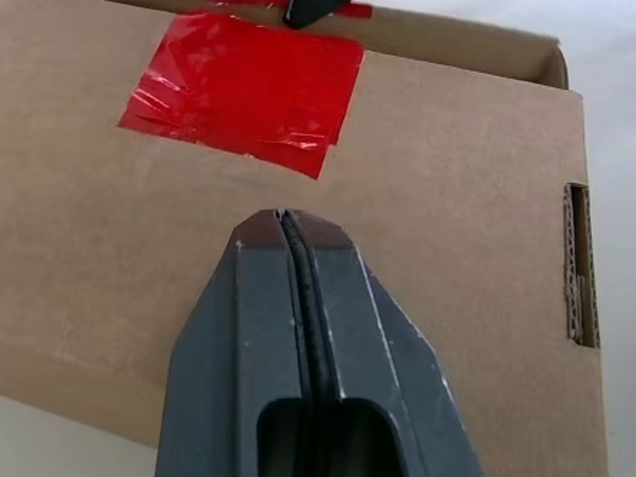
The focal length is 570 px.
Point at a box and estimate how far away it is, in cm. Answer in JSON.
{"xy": [23, 243], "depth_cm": 10.3}
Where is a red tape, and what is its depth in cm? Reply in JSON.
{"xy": [230, 84], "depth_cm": 12.5}
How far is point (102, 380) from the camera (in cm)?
9.1
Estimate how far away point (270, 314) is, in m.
0.064
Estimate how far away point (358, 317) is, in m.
0.064
